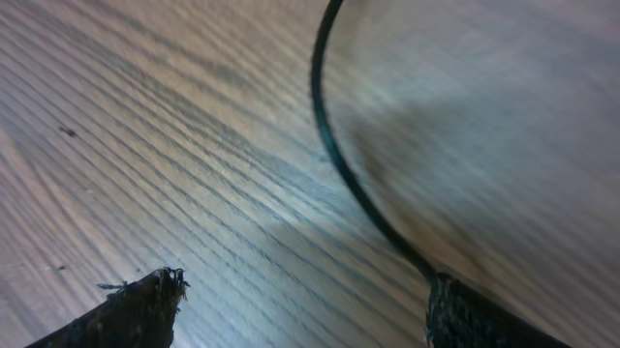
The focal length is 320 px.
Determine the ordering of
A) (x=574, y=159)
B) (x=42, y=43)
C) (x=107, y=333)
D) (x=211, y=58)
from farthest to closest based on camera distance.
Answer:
1. (x=42, y=43)
2. (x=211, y=58)
3. (x=574, y=159)
4. (x=107, y=333)

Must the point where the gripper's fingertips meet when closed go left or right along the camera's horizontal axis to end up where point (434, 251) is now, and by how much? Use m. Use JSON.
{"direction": "right", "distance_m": 0.055}

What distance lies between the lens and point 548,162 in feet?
0.410

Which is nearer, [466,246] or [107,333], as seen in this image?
[107,333]

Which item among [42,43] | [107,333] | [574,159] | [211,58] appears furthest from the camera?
[42,43]

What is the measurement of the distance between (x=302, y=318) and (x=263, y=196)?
62 mm

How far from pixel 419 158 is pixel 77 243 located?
7.65 inches

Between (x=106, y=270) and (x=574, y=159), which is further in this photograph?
(x=106, y=270)

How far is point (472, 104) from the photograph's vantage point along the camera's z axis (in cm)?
13.1

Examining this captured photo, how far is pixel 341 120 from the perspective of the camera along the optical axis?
144mm

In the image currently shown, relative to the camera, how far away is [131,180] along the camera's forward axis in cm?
17.2

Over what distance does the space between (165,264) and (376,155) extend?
0.407ft

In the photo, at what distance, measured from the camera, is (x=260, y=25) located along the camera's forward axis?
0.500 feet

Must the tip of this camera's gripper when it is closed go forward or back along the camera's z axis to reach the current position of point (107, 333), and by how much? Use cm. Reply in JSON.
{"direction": "back", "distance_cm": 3.4}

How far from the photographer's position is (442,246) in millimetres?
135

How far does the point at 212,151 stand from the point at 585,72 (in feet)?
0.537

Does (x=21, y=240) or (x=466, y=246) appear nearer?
(x=466, y=246)

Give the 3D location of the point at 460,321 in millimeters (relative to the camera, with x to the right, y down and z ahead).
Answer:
(38, 37, 77)

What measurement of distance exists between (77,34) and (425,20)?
189mm

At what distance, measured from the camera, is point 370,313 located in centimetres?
14.3

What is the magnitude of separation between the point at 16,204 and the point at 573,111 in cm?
29.5

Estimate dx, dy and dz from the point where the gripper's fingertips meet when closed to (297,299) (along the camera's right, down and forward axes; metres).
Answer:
(-0.004, 0.026, 0.056)

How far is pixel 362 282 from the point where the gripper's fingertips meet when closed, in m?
0.057

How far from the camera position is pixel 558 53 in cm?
12.4

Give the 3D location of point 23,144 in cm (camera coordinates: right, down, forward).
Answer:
(-17.3, -1.7, 18.9)

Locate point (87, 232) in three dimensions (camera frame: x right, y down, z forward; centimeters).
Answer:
(-12.6, 3.5, 17.9)

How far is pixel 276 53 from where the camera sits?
15.1 centimetres
